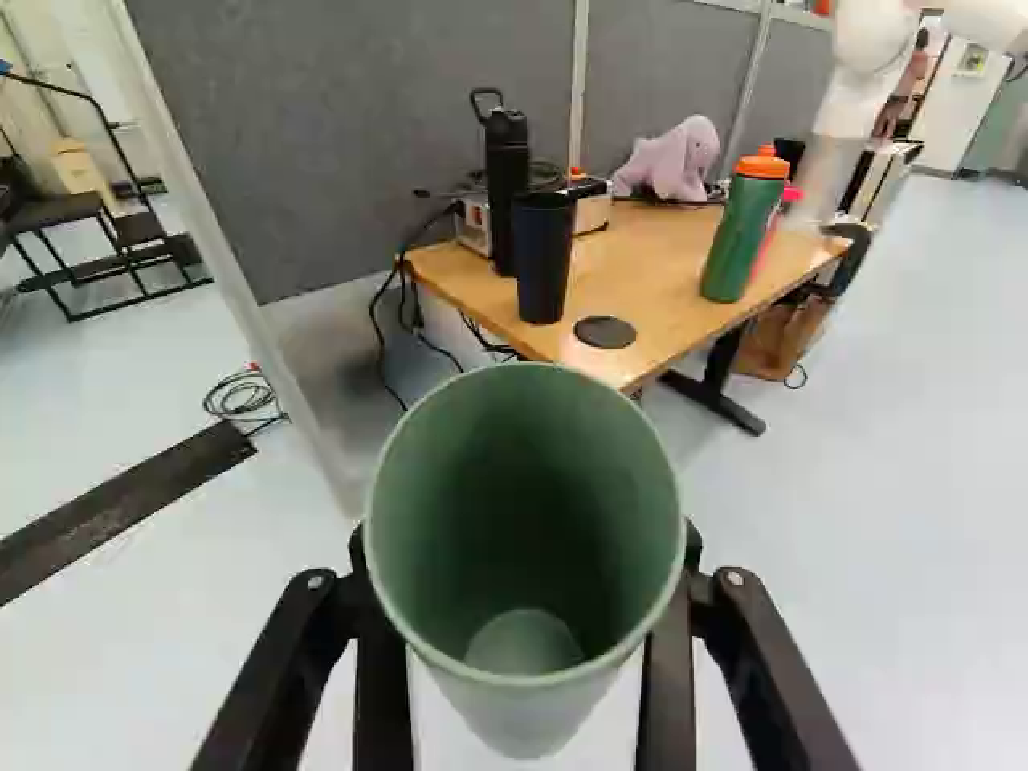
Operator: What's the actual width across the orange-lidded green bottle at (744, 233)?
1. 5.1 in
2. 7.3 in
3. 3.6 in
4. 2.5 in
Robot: 4. 2.5 in
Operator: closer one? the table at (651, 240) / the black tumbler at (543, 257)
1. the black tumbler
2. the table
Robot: 1. the black tumbler
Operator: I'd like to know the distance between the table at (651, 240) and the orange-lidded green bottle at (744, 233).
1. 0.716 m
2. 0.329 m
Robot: 2. 0.329 m
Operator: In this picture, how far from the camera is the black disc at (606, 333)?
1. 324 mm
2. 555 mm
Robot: 2. 555 mm
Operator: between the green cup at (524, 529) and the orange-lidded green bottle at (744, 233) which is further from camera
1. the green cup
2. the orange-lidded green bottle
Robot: 2. the orange-lidded green bottle
